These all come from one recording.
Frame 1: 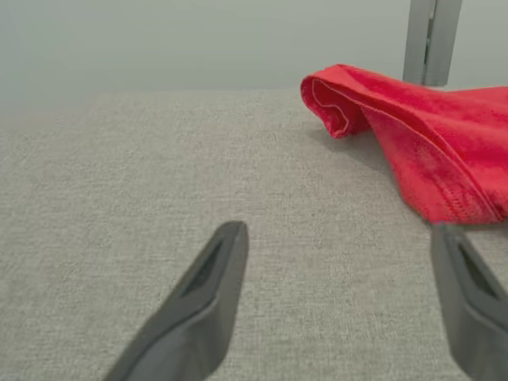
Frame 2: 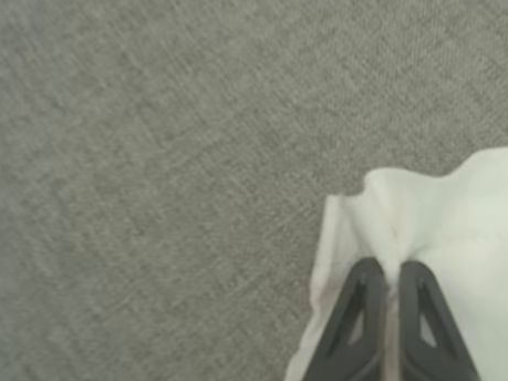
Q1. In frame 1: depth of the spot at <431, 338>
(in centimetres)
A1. Around 18.6 cm.

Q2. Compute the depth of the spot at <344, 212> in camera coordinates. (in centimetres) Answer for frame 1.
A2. Around 25.7 cm.

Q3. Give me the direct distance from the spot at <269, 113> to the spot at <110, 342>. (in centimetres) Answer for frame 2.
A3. Around 5.1 cm.

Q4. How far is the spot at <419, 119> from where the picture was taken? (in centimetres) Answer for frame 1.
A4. Around 25.5 cm.

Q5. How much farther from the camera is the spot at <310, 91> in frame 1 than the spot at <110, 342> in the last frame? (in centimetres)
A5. 20.6 cm.

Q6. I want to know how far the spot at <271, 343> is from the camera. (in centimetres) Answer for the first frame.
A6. Around 19.5 cm.

